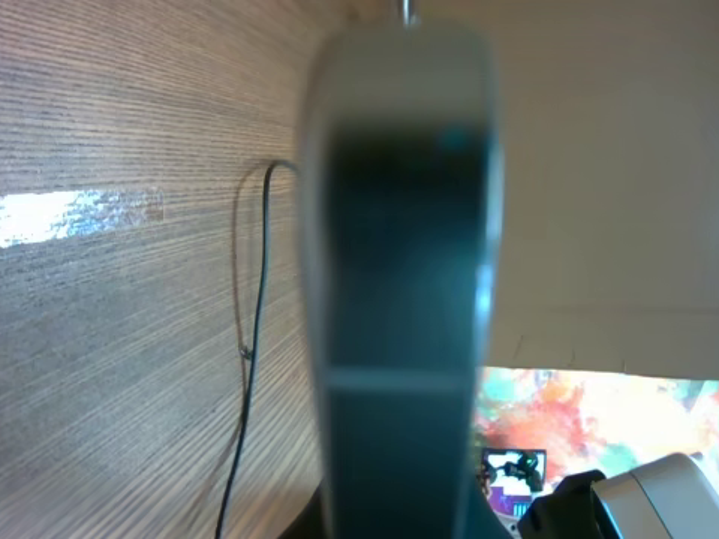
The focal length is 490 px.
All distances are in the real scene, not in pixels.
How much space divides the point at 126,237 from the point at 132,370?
63 mm

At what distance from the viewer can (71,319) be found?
203mm

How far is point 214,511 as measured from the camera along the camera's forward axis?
0.31m

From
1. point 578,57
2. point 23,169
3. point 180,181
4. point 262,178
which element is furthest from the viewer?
point 578,57

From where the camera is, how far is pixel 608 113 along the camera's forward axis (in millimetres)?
799

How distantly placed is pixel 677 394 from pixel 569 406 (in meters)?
0.50

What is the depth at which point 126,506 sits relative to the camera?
9.36 inches

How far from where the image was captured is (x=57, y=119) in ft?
0.64

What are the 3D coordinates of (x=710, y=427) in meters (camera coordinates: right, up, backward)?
(1.661, -0.749, -2.130)

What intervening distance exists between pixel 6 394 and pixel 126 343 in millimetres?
57

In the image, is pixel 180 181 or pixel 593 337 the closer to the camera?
pixel 180 181

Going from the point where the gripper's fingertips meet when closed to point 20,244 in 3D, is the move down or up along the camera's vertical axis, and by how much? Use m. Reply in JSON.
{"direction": "up", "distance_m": 0.043}

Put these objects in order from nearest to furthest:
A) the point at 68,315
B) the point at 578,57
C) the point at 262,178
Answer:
the point at 68,315
the point at 262,178
the point at 578,57

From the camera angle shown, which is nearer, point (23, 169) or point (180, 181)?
point (23, 169)

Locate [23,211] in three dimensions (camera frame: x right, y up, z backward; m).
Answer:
(-0.118, 0.020, -0.182)

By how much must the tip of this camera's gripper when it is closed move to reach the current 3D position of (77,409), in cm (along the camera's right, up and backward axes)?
(-12.3, -2.3, -11.3)

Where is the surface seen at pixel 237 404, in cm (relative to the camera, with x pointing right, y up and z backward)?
(-8.1, -9.1, -33.4)

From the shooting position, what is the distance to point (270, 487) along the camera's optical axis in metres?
0.39

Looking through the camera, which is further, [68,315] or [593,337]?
[593,337]

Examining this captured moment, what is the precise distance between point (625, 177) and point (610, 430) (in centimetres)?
190.0

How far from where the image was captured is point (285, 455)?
416 mm

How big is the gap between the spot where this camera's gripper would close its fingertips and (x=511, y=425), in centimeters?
253.8

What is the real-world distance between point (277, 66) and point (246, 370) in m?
0.22

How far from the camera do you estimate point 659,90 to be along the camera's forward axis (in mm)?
771

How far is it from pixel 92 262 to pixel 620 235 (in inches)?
33.85

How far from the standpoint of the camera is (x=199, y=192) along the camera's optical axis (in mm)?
283

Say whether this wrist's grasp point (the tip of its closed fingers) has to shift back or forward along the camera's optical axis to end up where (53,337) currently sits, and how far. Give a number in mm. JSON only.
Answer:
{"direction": "forward", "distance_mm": 101}
